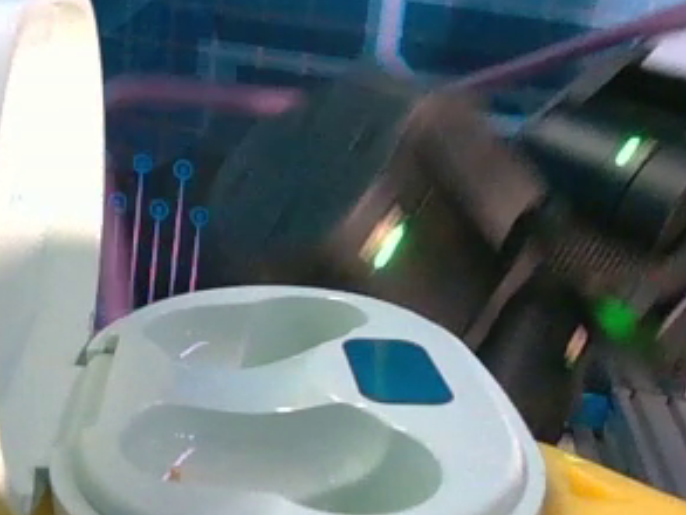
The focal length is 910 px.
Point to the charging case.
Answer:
(284, 497)

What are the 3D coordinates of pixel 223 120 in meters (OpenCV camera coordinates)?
(-0.100, -0.114, 0.747)

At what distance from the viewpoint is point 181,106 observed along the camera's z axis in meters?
0.747

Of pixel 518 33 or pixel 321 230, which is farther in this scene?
pixel 518 33

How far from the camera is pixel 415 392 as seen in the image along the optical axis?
3.08 inches

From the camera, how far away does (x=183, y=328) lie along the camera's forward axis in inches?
3.52

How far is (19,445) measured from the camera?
0.066 meters

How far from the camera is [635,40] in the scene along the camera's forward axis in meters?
0.313

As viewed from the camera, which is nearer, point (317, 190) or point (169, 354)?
point (169, 354)

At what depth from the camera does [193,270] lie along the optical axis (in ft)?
2.610

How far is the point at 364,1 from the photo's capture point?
2.311ft

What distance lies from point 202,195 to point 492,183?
1.869 ft

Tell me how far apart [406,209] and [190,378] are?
13.2 centimetres

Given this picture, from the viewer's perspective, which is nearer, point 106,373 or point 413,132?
point 106,373

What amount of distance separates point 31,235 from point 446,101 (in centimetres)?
13.9

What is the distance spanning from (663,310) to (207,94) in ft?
1.833

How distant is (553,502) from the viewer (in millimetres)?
75

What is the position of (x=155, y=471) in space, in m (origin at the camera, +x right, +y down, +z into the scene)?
(-0.014, 0.016, 0.069)
